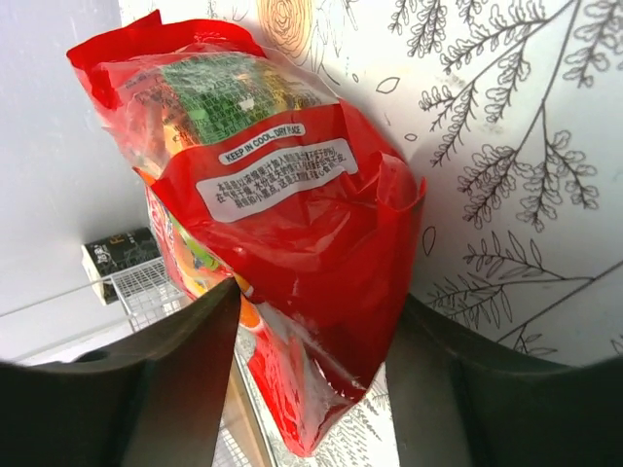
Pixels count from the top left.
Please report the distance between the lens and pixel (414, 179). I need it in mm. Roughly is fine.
120 millimetres.
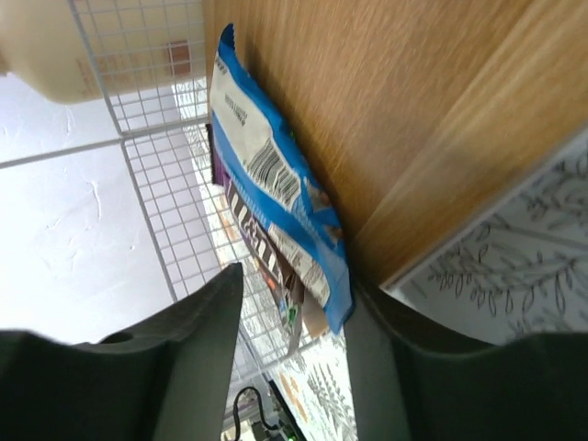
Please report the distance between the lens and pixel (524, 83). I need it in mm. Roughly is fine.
62 millimetres.
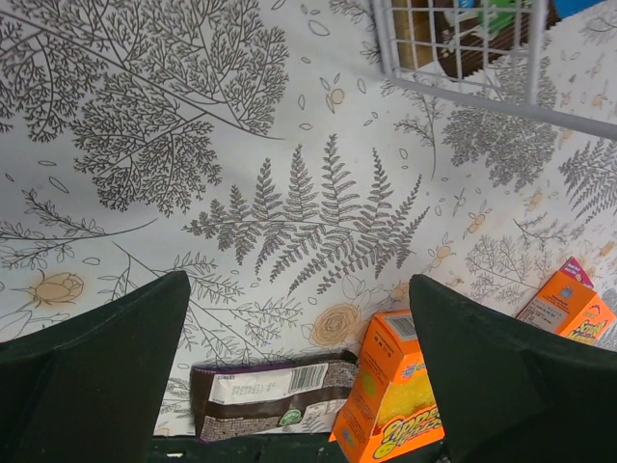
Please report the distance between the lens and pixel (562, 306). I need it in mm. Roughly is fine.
366 millimetres.
